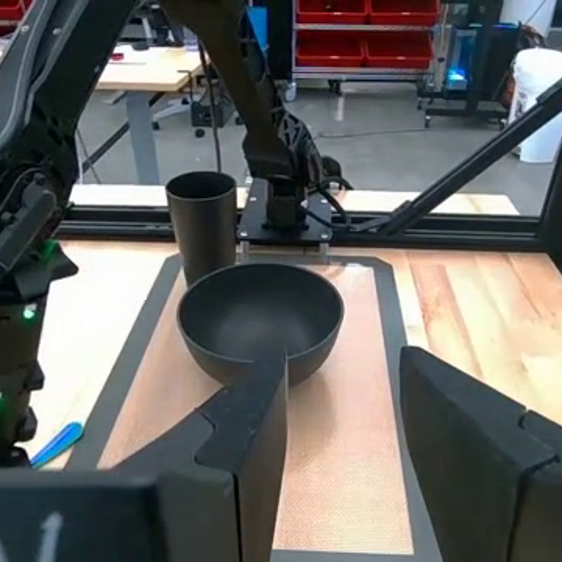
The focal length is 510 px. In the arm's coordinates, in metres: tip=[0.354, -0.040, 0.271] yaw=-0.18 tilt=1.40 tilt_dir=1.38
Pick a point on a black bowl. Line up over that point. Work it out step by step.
Black bowl: pixel (256, 306)
Going straight down, the gripper lands: below the picture
Offset right in the picture ≈ -0.050 m
Offset up in the picture ≈ 0.357 m
Picture right, in the arm's axes = (cos(yaw), sin(yaw)) = (cos(-0.18), sin(-0.18)) = (0.984, -0.179)
Picture up, in the arm's axes = (-sin(yaw), cos(yaw)) = (0.179, 0.984)
Move = offset right × picture right + offset up × picture up = -0.050 × (0.984, -0.179) + 0.357 × (0.179, 0.984) = (0.015, 0.360) m
Goal = tip + move = (0.354, -0.040) + (0.015, 0.360) = (0.369, 0.320) m
Length of the move = √(0.015² + 0.360²) = 0.360 m
Lined up before the move (within 0.02 m)? 0.360 ≥ 0.02, so no
